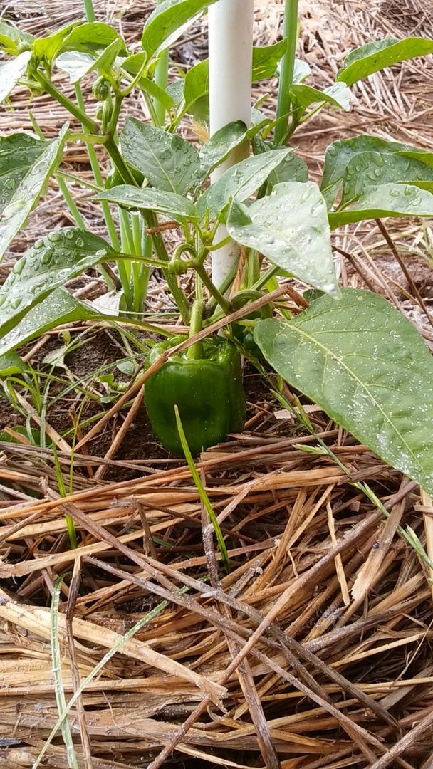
1. From where the camera is, is the green bell pepper the more distant one compared to the plant stem at pixel column 98, row 178? Return a boolean.
False
2. Tell me: the pepper stem at pixel column 194, row 330 or the spot at pixel column 399, row 438, which is nearer the camera?
The spot at pixel column 399, row 438.
3. Along the viewing direction, how far away is the green stem at pixel column 156, row 236? A rough figure will do.
About 53 centimeters.
4. Are the camera and the spot at pixel column 394, row 446 separated by more than 16 centimeters? Return a boolean.
True
5. Let me know the depth of the spot at pixel column 7, row 183. A rough figure will do.
About 46 centimeters.
6. What's the z-distance of the spot at pixel column 312, row 610 from the camera? A rough figure will do.
About 43 centimeters.
7. How far from the pepper stem at pixel column 194, row 330 is the plant stem at pixel column 98, row 178? A rough figure will do.
About 20 centimeters.
